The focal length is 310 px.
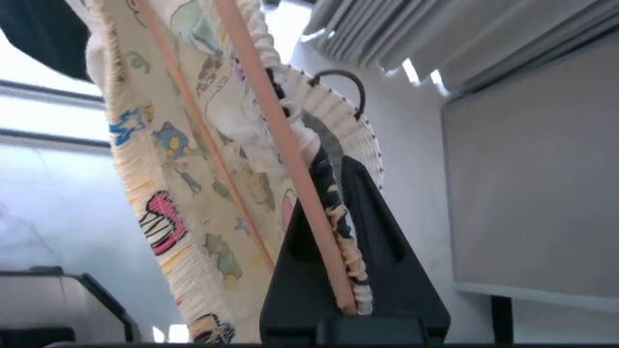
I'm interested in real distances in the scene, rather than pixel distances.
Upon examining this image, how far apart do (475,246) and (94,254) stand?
4.553 ft

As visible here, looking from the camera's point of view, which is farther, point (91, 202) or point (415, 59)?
point (415, 59)

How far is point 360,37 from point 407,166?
0.586 m

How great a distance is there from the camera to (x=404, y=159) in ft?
4.593

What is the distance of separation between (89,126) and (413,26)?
1190 mm

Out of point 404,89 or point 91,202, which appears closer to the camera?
point 91,202

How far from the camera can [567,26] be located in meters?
1.128

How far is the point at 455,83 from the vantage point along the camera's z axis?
1.487m

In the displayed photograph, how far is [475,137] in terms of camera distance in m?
1.372

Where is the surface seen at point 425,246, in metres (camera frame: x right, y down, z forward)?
(0.498, 0.309, 1.340)

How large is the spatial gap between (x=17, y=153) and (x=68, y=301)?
0.507 m

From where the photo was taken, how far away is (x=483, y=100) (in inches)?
53.83

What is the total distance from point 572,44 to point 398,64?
63.5 centimetres

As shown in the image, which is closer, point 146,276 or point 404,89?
point 146,276

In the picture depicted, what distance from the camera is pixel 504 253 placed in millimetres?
1202

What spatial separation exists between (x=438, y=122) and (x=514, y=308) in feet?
2.842

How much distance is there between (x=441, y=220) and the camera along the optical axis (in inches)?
55.04

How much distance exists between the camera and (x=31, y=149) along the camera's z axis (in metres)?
0.929

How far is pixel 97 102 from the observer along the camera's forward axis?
40.54 inches

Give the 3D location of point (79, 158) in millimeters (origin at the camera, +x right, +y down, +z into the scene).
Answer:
(-719, -50, 971)

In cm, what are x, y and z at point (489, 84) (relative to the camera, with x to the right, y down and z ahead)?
(81.2, -40.2, 139.8)
